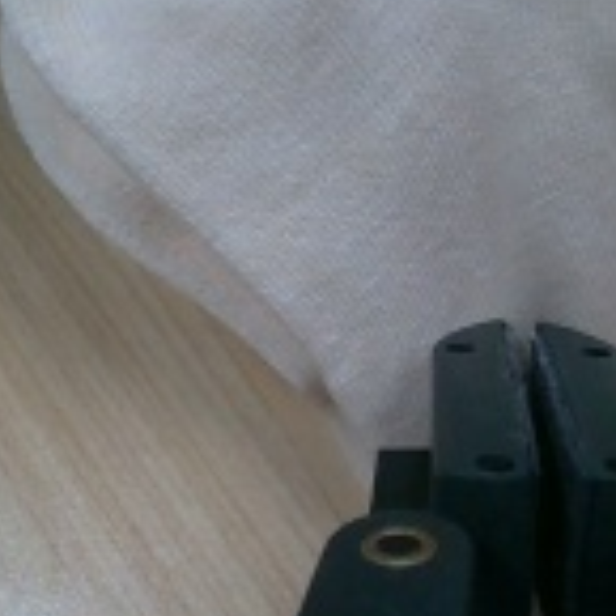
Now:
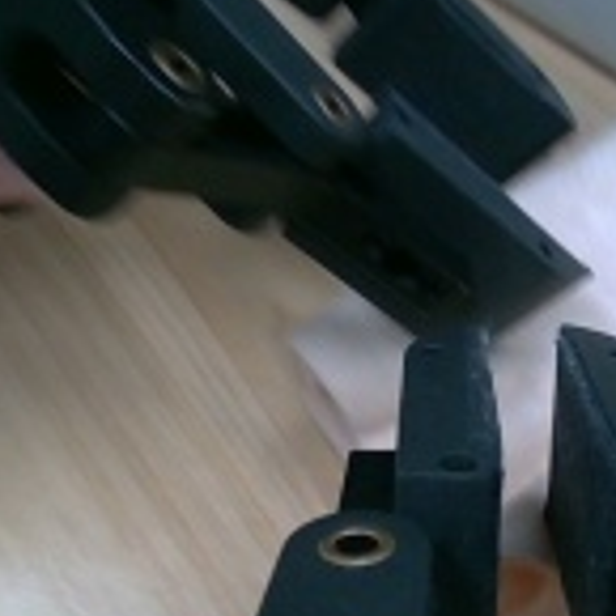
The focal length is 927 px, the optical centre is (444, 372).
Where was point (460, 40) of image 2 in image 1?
moved
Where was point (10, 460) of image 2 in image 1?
out of view
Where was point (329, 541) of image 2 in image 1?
on the gripper
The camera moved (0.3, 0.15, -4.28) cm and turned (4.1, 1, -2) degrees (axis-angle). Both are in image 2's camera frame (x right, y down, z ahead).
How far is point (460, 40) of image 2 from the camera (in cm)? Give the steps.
In image 1: it moved, so can't triangulate
Depth by eye ≈ 15.3 cm
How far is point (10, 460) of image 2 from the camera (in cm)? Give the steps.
In image 1: out of view, so can't triangulate
Depth by eye ≈ 16.0 cm
